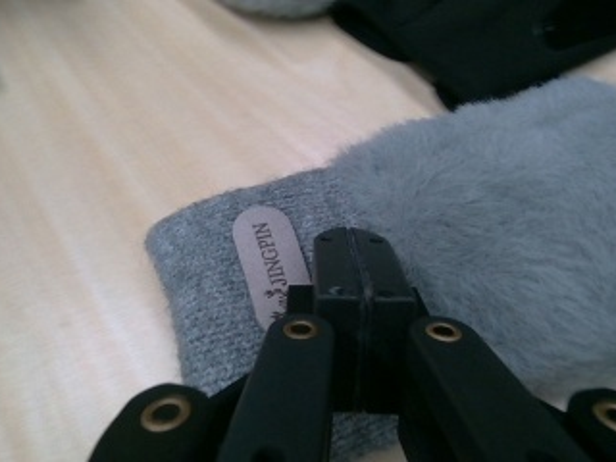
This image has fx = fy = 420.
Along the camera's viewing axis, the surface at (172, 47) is 0.203 m out.
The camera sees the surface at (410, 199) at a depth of 0.124 m.
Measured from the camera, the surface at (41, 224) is 0.162 m away.
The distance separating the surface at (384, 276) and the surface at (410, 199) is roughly 0.047 m.
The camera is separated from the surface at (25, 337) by 0.140 m.
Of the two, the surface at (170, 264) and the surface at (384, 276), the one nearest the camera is the surface at (384, 276).
